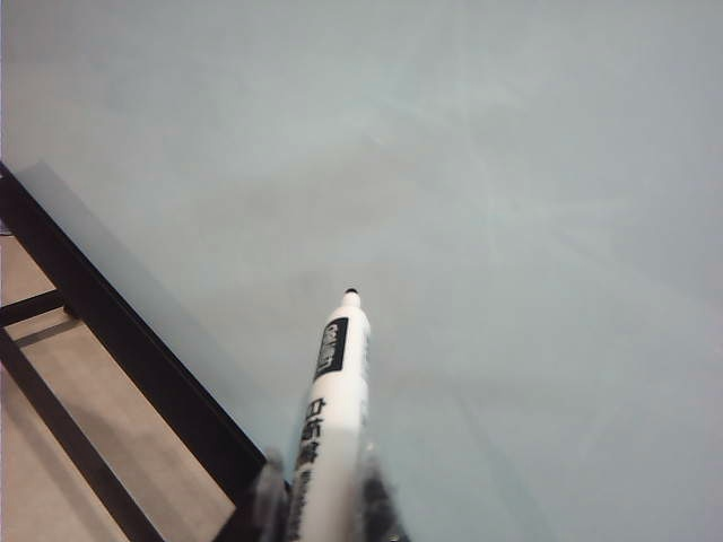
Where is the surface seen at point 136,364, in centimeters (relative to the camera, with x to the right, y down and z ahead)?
(-18.5, 7.6, 41.3)

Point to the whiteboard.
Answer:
[510,227]

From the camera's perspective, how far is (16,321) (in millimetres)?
576

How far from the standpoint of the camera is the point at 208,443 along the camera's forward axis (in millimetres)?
377

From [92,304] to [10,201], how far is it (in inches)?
6.29

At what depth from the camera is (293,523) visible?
8.2 centimetres

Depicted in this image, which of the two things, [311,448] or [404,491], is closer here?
[311,448]

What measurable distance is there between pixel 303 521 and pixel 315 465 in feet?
0.045

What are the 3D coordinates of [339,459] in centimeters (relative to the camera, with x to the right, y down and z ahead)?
(-0.5, 3.6, 9.7)

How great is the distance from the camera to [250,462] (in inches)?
14.60

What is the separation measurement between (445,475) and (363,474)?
18.6 cm

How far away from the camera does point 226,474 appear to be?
364 millimetres

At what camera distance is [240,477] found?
1.192 ft

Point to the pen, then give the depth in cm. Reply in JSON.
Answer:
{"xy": [331, 418], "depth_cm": 10.6}

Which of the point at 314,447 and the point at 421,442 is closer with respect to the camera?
the point at 314,447

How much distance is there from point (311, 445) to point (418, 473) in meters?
0.191

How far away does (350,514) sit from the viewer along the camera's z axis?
3.21 inches

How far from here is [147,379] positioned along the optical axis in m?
0.406
